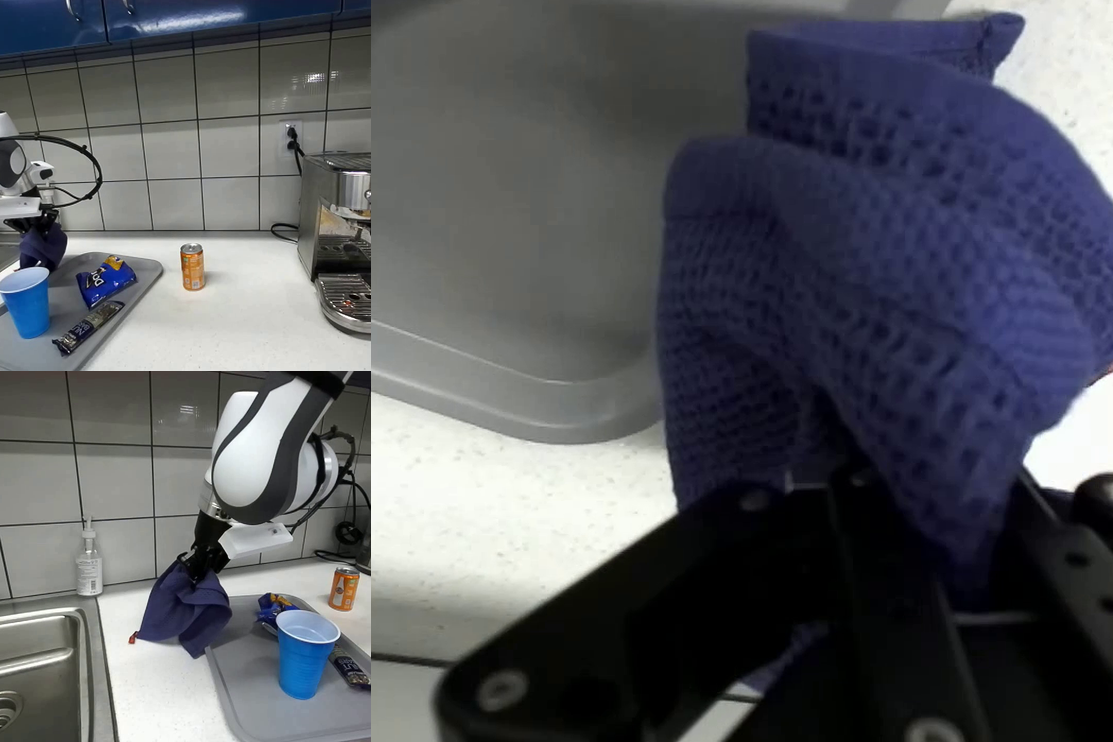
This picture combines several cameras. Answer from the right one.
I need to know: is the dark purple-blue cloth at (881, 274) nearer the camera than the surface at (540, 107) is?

Yep.

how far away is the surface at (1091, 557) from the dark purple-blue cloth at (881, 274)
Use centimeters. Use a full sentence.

Going straight from the dark purple-blue cloth at (881, 274) to the surface at (1091, 557) covers 4.8 cm.

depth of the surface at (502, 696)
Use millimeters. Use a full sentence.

In camera coordinates, the surface at (502, 696) has a depth of 84 mm.

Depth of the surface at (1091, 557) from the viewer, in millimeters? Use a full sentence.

Seen from the camera, the surface at (1091, 557) lies at a depth of 98 mm.

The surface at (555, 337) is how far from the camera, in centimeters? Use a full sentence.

From the lens, the surface at (555, 337) is about 29.0 cm away.

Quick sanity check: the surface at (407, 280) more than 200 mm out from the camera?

Yep.

